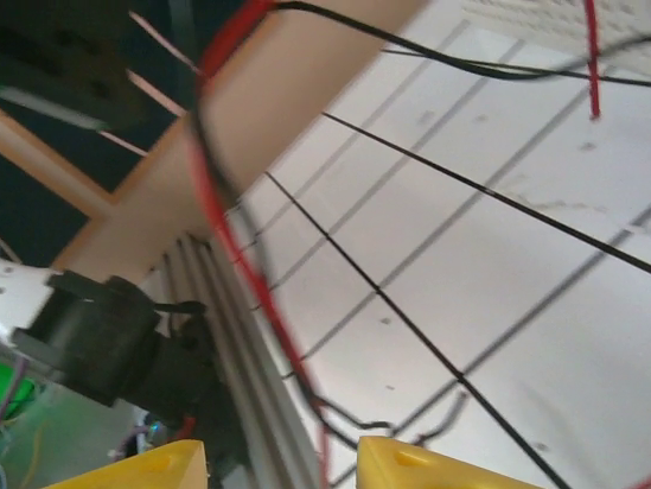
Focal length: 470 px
* **left or right from the gripper to the metal rail at pixel (248,404):** left
* **the metal rail at pixel (248,404) offset from the gripper tips along pointing direction:** 22.3 cm
